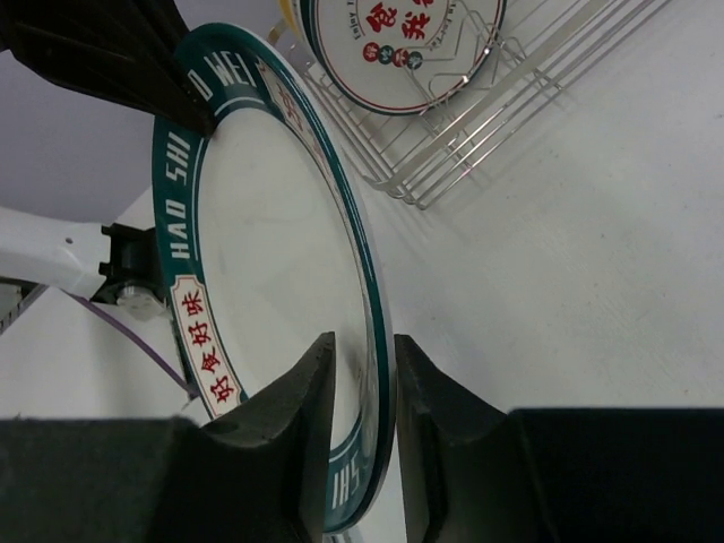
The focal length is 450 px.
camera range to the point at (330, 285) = 17 centimeters
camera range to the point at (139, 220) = 74 centimeters
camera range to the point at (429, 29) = 45 centimeters
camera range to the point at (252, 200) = 21 centimeters
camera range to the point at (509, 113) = 46 centimeters
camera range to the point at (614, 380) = 34 centimeters
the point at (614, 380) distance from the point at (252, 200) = 30 centimeters
